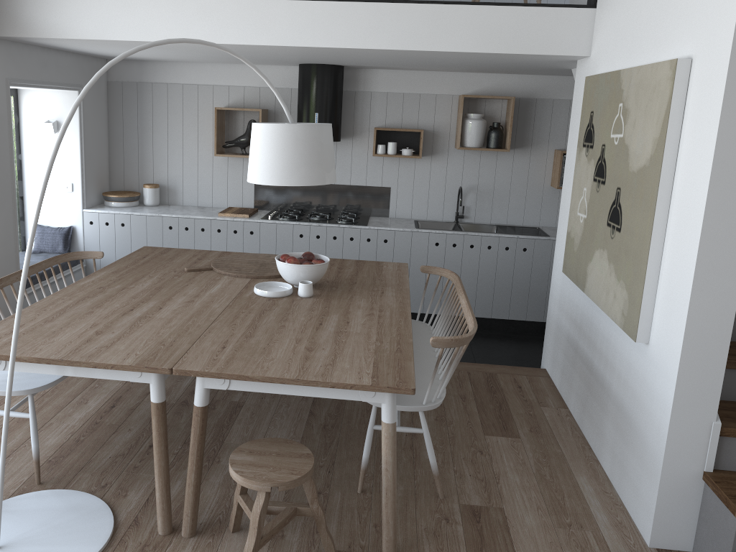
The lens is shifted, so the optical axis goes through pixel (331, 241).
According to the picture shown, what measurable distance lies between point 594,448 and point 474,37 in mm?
2539

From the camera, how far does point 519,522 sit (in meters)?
2.81

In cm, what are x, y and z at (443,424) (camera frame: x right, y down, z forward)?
(65, 106, 368)

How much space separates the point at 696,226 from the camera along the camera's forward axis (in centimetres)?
245

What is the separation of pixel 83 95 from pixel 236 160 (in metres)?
3.87

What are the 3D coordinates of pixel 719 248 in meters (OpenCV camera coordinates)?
(1.47, 0.02, 2.42)

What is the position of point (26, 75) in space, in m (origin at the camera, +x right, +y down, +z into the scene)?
(-2.35, -1.28, 4.89)

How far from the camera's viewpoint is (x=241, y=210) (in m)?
6.06

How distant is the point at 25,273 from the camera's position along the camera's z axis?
2374 mm

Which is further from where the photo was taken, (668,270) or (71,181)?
(71,181)

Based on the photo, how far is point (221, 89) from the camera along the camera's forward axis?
242 inches

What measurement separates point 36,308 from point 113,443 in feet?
2.70

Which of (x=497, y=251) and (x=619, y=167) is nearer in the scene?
(x=619, y=167)

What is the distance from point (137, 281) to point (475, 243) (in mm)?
3107

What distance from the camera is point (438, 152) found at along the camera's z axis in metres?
6.05

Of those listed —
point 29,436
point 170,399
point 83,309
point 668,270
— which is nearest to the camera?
point 668,270

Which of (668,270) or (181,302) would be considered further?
(181,302)

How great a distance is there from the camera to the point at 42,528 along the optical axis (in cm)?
262

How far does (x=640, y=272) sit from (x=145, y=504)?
95.5 inches

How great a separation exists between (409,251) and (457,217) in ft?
2.37

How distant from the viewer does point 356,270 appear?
4087 mm

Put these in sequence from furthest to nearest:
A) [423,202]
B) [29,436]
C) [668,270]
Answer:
[423,202], [29,436], [668,270]

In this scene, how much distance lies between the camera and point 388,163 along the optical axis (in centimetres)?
612
